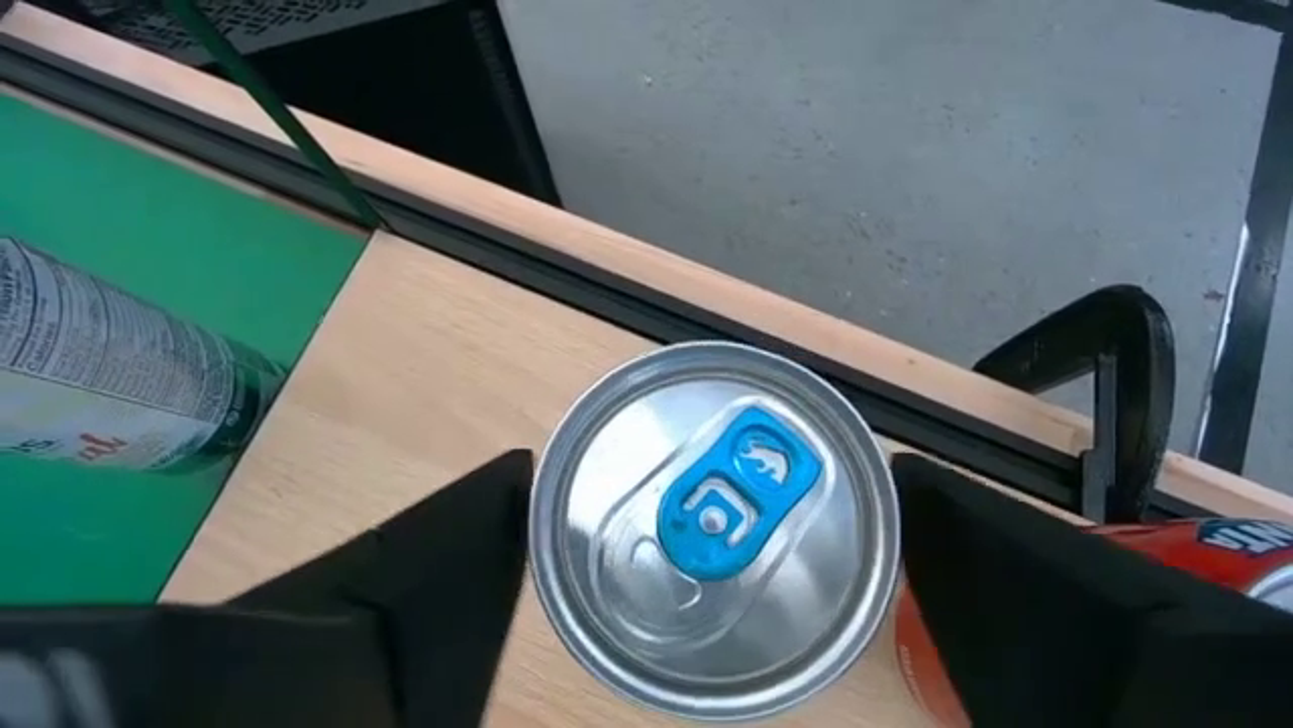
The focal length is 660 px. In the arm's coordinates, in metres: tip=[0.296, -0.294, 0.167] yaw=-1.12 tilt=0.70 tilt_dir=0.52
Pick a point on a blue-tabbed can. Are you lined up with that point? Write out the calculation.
Blue-tabbed can: at (712, 530)
Going straight down, the gripper lands at: (716, 480)
Error right in the picture ≈ -0.001 m
Error up in the picture ≈ -0.011 m
Picture right, in the arm's axes = (cos(yaw), sin(yaw)) = (cos(-1.12), sin(-1.12)) = (0.436, -0.900)
Picture up, in the arm's axes = (-sin(yaw), cos(yaw)) = (0.900, 0.436)
Move = error right · picture right + error up · picture up = -0.001 · (0.436, -0.900) + (-0.011) · (0.900, 0.436) = (-0.010, -0.004) m
Target = tip + move = (0.296, -0.294) + (-0.010, -0.004) = (0.286, -0.298) m
Distance to move = √((-0.010)² + (-0.004)²) = 0.011 m
Lined up (within 0.02 m)? 0.011 < 0.02, so yes
